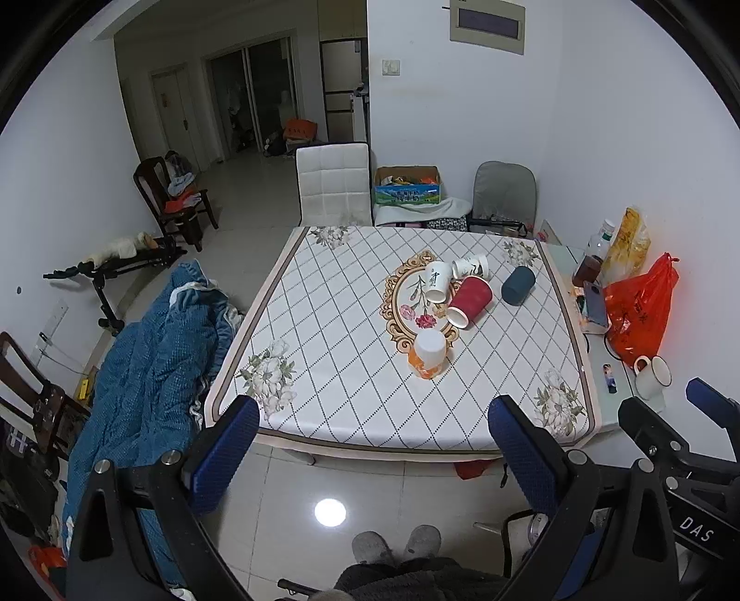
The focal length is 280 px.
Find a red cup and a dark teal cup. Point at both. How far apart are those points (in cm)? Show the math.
Red cup: pixel (469, 301), depth ≈ 64.7 cm
Dark teal cup: pixel (518, 285), depth ≈ 68.8 cm
Offset across the image ≈ 16.7 cm
Depth offset = 68.8 - 64.7 = 4.1 cm
Straight-line distance = √(offset across the image² + depth offset²) = √(16.7² + 4.1²) = 17.2 cm
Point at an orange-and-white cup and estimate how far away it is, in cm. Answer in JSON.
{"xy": [429, 353], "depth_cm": 53.6}
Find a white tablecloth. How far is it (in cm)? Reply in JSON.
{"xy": [351, 351], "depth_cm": 64.5}
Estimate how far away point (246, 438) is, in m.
0.094
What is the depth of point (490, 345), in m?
0.642
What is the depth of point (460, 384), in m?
0.579
